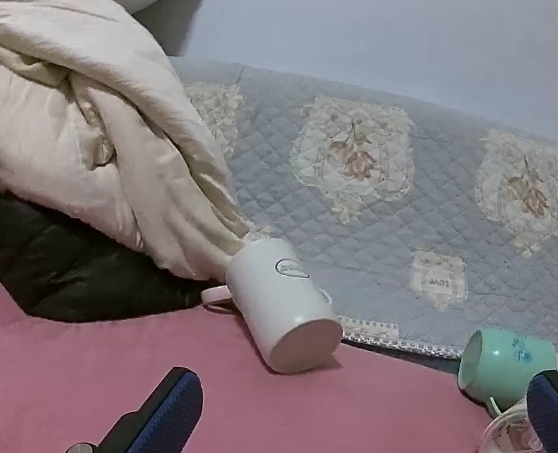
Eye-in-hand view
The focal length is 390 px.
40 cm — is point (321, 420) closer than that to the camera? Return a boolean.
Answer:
True
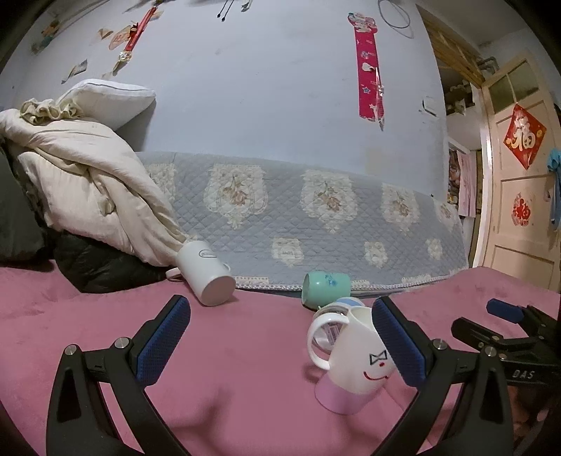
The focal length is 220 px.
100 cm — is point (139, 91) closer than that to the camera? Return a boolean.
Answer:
True
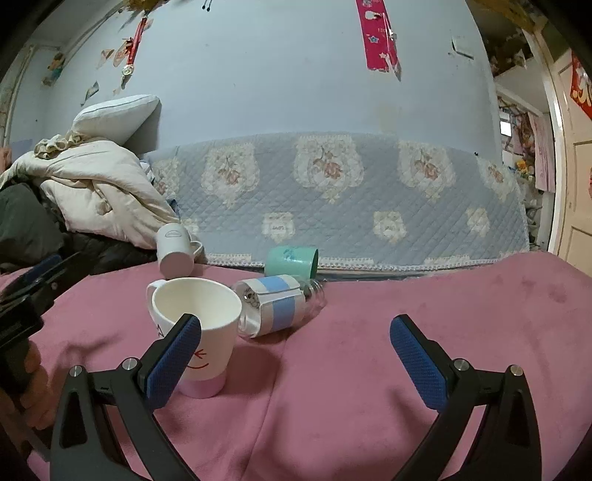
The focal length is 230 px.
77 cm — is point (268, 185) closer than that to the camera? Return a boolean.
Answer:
True
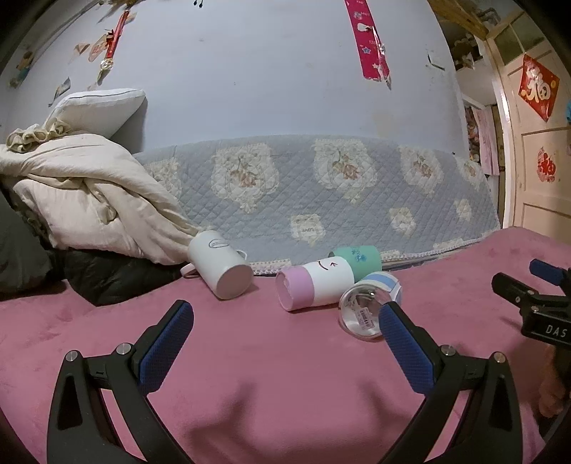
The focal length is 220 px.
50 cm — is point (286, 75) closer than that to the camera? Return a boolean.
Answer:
False
